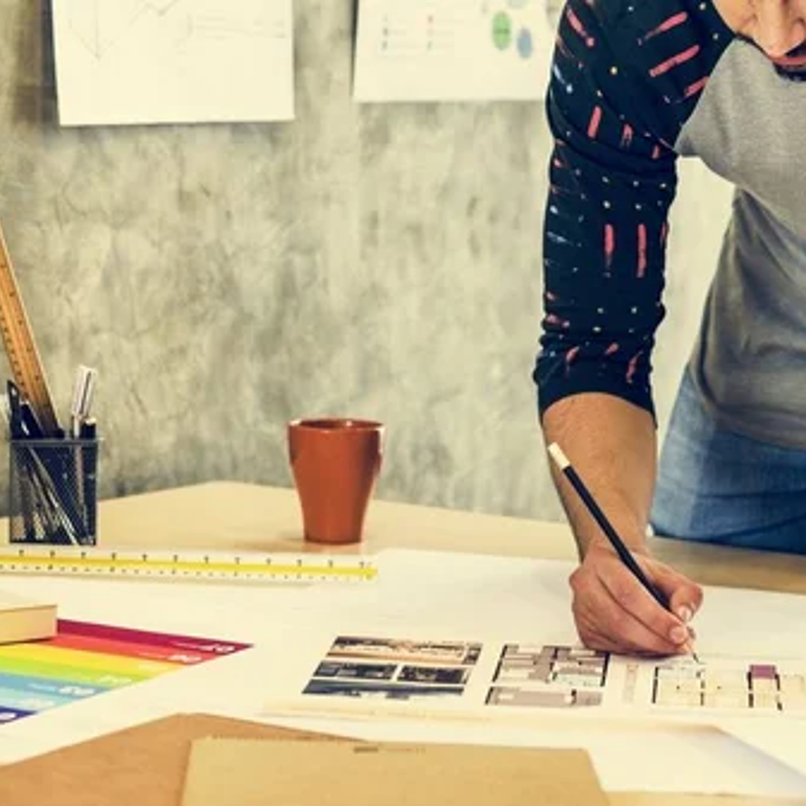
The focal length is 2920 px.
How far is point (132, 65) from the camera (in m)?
2.382
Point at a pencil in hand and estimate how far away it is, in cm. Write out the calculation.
Position in the image: (611, 534)
Edges: (551, 443), (701, 661)
Apparent size = √((701 - 551)² + (661 - 443)²) = 265 px
Physical size ≈ 17.8 cm
Depth = focal length · physical size / apparent size = 2920 · 17.8 / 265 = 196.1 cm
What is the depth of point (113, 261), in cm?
241.4
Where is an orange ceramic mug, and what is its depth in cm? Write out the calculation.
Position in the image: (336, 474)
Edges: (331, 541), (338, 419)
Apparent size = √((338 - 331)² + (541 - 419)²) = 122 px
Physical size ≈ 9.5 cm
Depth = focal length · physical size / apparent size = 2920 · 9.5 / 122 = 227.4 cm
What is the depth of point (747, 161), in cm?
218.5
